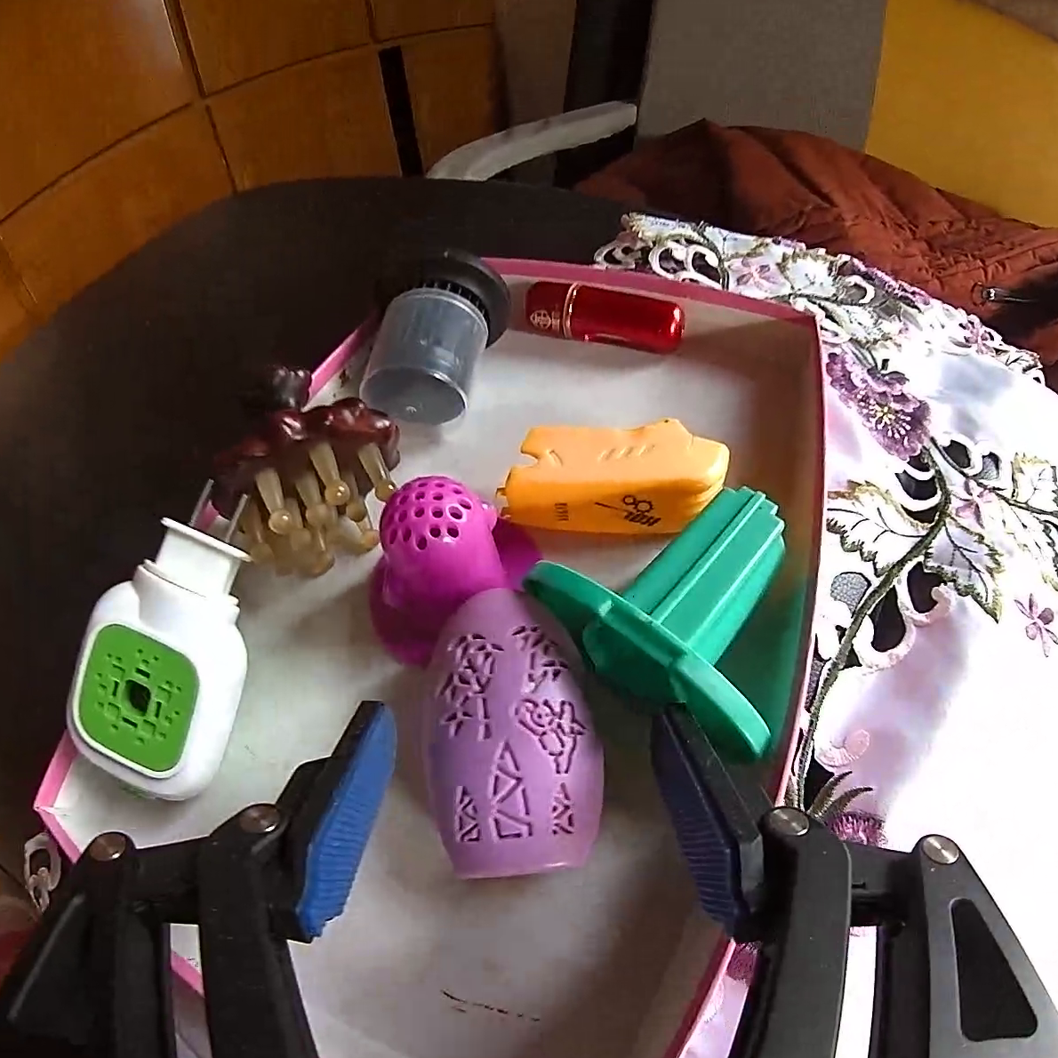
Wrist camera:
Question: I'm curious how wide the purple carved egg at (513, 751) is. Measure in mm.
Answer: 39mm

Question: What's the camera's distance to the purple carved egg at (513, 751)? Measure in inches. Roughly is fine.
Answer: 5in

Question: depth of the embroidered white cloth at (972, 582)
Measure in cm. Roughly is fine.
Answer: 15cm

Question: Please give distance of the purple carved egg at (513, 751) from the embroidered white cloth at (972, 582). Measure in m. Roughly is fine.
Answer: 0.18m

